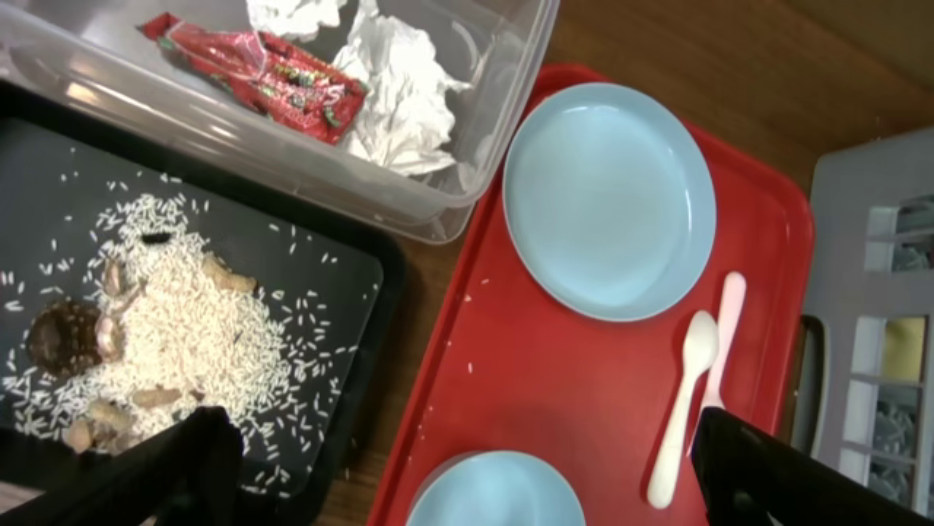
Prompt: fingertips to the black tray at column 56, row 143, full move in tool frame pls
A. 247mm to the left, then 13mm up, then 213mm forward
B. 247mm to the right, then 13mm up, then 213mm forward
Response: A

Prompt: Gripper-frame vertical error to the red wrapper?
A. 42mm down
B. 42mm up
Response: B

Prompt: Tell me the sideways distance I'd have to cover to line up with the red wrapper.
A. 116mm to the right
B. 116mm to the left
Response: B

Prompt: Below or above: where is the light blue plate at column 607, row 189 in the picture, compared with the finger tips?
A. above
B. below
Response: A

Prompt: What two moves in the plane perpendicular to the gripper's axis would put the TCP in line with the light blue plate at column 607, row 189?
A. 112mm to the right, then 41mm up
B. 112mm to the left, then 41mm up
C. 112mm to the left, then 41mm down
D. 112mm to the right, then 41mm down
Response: D

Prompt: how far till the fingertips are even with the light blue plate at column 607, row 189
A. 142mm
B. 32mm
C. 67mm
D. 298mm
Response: D

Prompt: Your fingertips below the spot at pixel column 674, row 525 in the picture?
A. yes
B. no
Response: B

